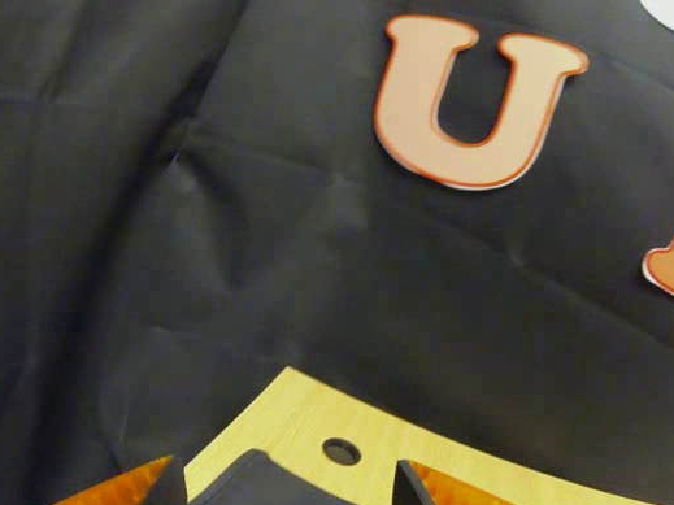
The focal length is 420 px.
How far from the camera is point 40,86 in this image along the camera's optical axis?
0.377m

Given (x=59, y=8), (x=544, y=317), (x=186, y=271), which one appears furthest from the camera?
(x=186, y=271)

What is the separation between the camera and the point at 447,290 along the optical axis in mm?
687

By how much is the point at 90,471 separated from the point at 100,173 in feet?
2.285

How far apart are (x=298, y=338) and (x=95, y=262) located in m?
0.426

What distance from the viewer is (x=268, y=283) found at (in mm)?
786

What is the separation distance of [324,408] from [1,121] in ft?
2.159

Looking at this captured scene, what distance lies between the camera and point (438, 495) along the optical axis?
10.8cm

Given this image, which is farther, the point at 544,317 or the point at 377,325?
the point at 377,325

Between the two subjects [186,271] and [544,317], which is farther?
[186,271]

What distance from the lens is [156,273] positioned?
2.346 ft

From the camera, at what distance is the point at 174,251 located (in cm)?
72.5

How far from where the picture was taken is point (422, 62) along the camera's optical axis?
0.634 m

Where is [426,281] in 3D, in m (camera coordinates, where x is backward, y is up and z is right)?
(-0.703, -0.054, 0.155)

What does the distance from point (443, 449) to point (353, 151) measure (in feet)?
1.973

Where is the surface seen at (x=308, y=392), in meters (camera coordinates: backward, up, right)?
(-0.651, -0.263, -0.044)

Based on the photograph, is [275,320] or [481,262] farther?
[275,320]

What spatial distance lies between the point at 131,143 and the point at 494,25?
62.1cm

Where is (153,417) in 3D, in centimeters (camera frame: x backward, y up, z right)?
(-72.6, -38.0, -37.1)

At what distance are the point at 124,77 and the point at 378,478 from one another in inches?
28.65

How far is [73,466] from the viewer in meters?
0.618

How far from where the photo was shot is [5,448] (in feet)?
1.429

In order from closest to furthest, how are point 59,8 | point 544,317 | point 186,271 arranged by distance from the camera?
point 59,8, point 544,317, point 186,271
